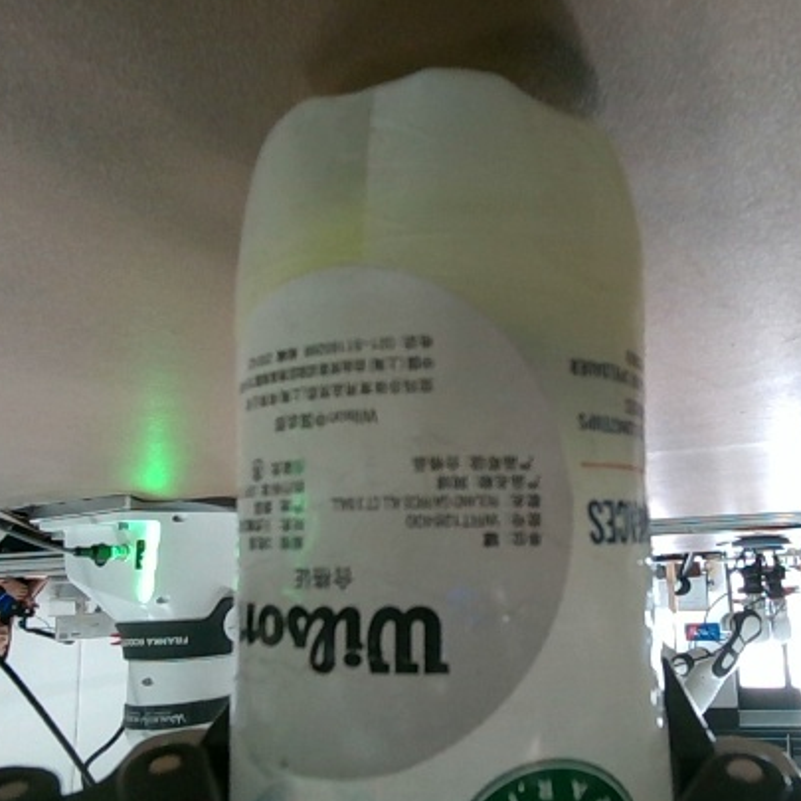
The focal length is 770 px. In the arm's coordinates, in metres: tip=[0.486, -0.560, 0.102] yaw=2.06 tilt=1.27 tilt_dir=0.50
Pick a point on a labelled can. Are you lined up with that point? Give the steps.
Labelled can: at (451, 718)
Going straight down, the gripper lands at: (445, 227)
Offset right in the picture ~ 0.004 m
Offset up in the picture ~ 0.071 m (as if seen from straight overhead; perspective puts the point's pixel below the landing spot)
Picture right, in the arm's axes = (cos(yaw), sin(yaw)) = (cos(2.06), sin(2.06)) = (-0.470, 0.883)
Picture up, in the arm's axes = (-sin(yaw), cos(yaw)) = (-0.883, -0.470)
Move = offset right * picture right + offset up * picture up = 0.004 * (-0.470, 0.883) + 0.071 * (-0.883, -0.470) = (-0.065, -0.030) m
Goal = tip + move = (0.486, -0.560) + (-0.065, -0.030) = (0.421, -0.590) m
Distance to move = sqrt((-0.065)**2 + (-0.030)**2) = 0.072 m
Lined up (within 0.02 m)? 0.072 >= 0.02, so no
